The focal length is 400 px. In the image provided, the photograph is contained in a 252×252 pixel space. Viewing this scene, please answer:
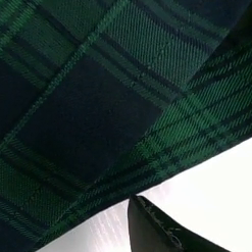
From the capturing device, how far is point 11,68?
139mm

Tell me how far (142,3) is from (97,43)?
0.022m

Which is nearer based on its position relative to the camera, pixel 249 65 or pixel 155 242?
pixel 155 242

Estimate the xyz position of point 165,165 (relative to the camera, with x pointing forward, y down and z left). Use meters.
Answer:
(0.171, 0.017, -0.016)

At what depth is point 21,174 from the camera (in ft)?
0.506

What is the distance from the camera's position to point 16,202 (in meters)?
0.159

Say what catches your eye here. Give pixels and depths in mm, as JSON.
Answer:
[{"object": "skirt", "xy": [37, 116], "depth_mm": 146}]

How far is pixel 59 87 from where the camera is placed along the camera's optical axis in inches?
5.66

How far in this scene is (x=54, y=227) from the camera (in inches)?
6.68

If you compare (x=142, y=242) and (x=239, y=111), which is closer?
(x=142, y=242)

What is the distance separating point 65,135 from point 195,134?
0.057 m

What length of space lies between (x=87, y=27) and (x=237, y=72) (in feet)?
0.225

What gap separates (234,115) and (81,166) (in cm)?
6.8

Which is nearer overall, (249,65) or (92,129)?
(92,129)

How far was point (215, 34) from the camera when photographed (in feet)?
0.490

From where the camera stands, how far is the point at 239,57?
176 millimetres

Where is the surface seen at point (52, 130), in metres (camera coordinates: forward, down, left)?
(0.149, 0.002, 0.028)

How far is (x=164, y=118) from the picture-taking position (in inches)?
6.85
